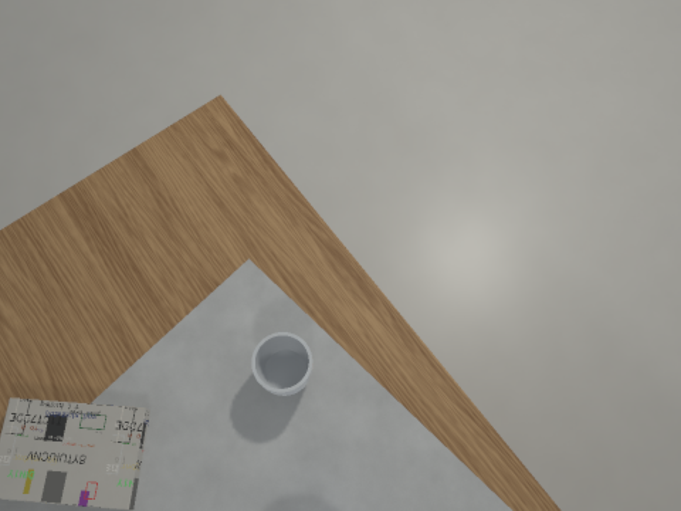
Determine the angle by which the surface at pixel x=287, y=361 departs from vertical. 90°
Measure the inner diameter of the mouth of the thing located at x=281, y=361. 2.1 inches
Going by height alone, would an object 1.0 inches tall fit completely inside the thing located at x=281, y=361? yes
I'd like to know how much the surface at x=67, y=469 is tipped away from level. 0°
